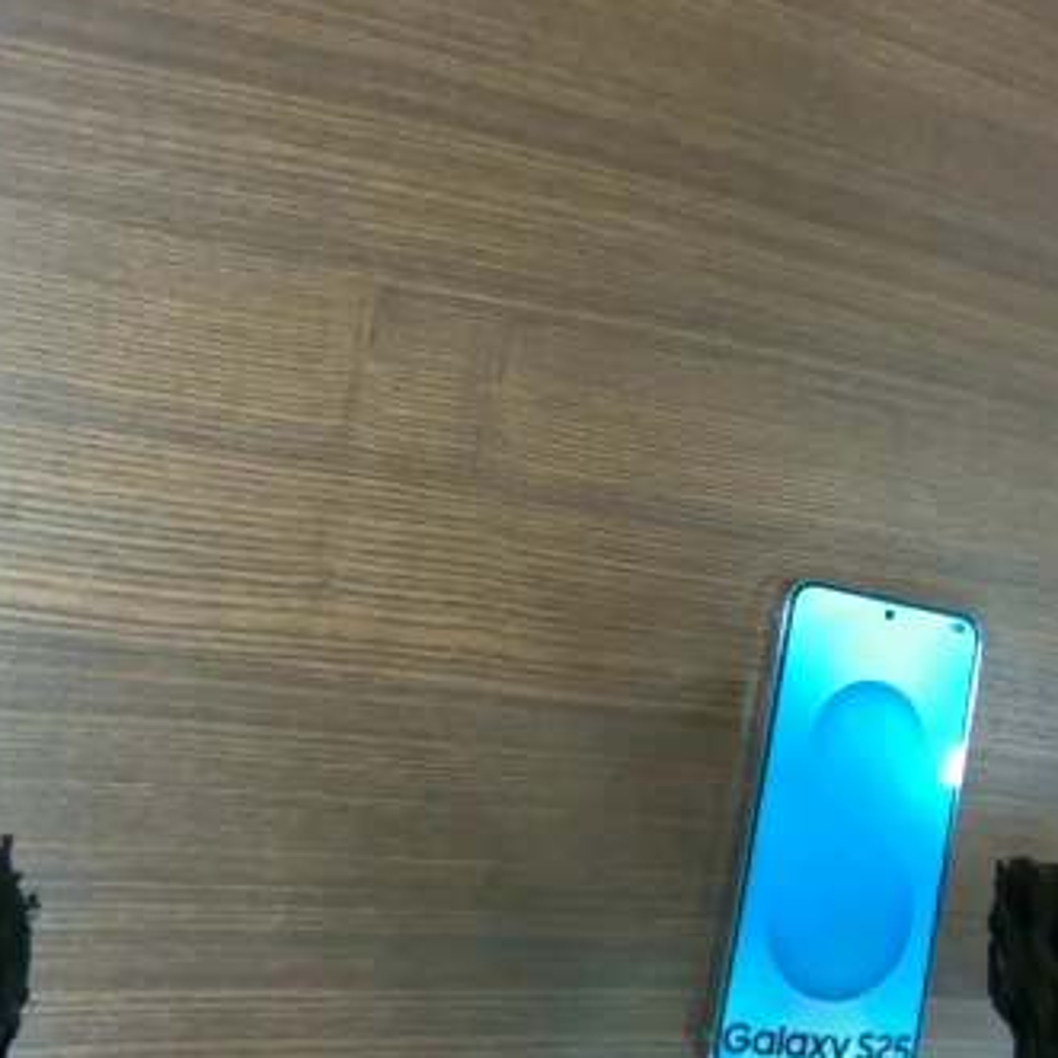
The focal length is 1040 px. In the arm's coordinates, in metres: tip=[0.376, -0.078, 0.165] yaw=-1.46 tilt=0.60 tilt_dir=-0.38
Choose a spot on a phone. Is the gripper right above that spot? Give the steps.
Phone: at (880, 656)
Going straight down, the gripper lands at: (308, 714)
Error right in the picture ≈ 0.168 m
Error up in the picture ≈ 0.015 m
Picture right, in the arm's axes = (cos(yaw), sin(yaw)) = (cos(-1.46), sin(-1.46)) = (0.111, -0.994)
Picture up, in the arm's axes = (-sin(yaw), cos(yaw)) = (0.994, 0.111)
Move = error right × picture right + error up × picture up = 0.168 × (0.111, -0.994) + 0.015 × (0.994, 0.111) = (0.034, -0.165) m
Goal = tip + move = (0.376, -0.078) + (0.034, -0.165) = (0.410, -0.243) m
Distance to move = √(0.034² + (-0.165)²) = 0.168 m
Lined up (within 0.02 m)? 0.168 ≥ 0.02, so no
